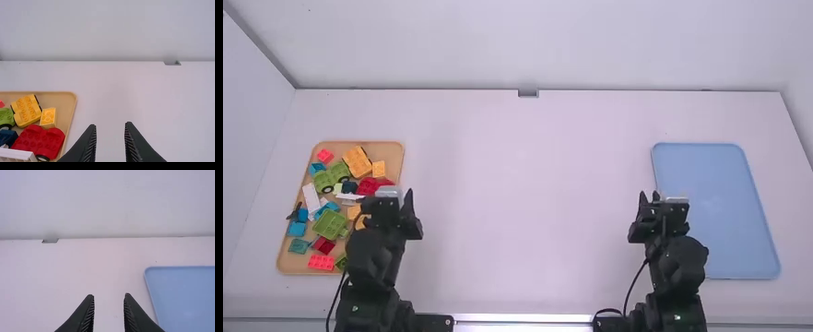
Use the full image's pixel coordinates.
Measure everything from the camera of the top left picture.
[request] The gripper tips — how far from the yellow block near (48, 116)?
[1] 53.7 centimeters
[2] 26.9 centimeters
[reply] [2]
